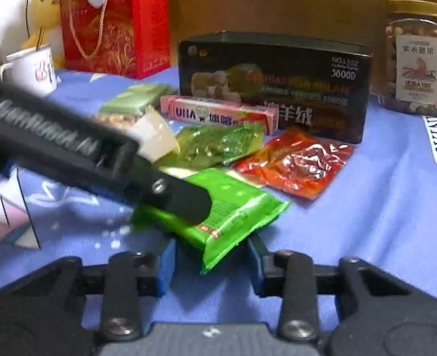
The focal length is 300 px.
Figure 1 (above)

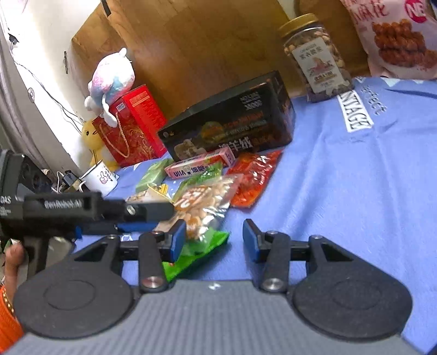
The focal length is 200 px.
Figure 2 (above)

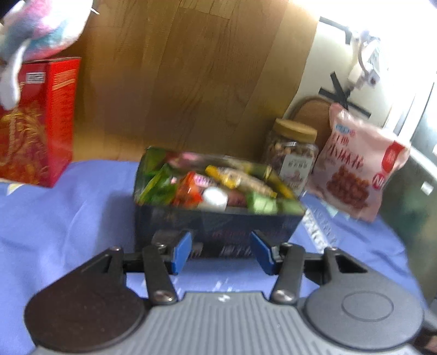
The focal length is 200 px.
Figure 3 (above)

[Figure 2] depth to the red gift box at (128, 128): 495 millimetres.
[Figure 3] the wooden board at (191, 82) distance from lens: 316 millimetres.
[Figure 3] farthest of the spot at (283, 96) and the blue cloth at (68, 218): The spot at (283, 96).
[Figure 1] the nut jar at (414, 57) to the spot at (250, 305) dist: 349 millimetres.
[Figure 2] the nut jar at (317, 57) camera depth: 258 millimetres.
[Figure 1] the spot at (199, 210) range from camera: 130 millimetres.
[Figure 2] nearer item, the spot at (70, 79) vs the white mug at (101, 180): The white mug at (101, 180).
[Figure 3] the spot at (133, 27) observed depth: 229 millimetres.
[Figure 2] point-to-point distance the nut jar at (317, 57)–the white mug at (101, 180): 561 millimetres.
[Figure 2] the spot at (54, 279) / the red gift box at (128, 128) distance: 505 millimetres.
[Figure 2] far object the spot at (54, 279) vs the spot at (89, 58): The spot at (89, 58).
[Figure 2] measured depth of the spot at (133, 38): 437 millimetres.
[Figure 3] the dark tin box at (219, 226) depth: 204 millimetres.
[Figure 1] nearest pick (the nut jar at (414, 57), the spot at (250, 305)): The spot at (250, 305).
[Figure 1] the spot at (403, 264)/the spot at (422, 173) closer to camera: The spot at (403, 264).
